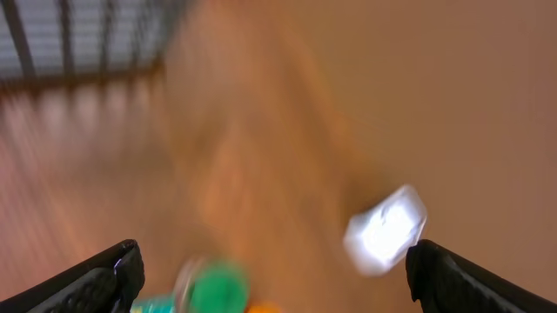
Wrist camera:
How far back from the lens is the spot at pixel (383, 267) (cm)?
52.7cm
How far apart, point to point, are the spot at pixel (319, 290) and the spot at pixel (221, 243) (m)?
0.203m
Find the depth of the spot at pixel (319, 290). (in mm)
495mm
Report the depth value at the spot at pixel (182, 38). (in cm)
49.9cm
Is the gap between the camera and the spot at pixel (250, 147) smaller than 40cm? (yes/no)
no
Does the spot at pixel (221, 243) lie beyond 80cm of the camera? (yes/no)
no
